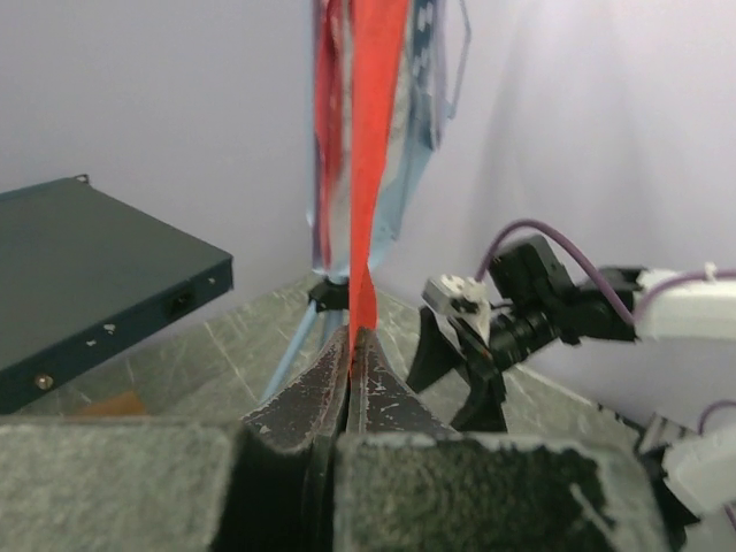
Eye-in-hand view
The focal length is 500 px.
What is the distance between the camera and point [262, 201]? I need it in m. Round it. 0.93 m from the camera.
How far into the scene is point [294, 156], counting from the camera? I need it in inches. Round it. Estimated at 37 in.
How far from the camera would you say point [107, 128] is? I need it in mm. Its depth is about 662 mm.
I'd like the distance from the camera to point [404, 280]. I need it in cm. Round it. Somewhere near 109 cm.
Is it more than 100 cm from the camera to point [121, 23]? No
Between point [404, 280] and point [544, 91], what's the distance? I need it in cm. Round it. About 48 cm apart.
